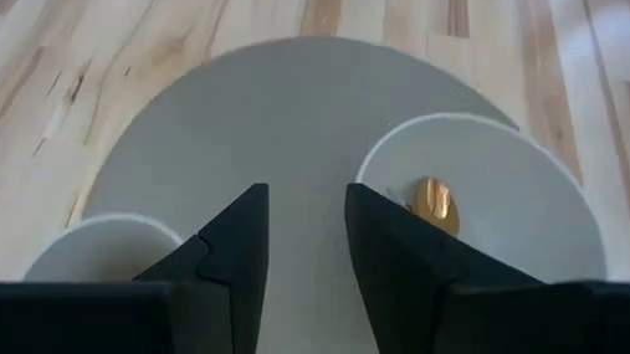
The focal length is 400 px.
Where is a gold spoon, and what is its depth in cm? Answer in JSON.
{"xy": [434, 203], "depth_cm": 28.5}
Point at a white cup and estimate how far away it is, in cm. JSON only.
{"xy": [103, 242], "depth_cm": 19.0}
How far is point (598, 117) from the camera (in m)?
0.364
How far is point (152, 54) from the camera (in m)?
0.367
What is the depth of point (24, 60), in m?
0.356
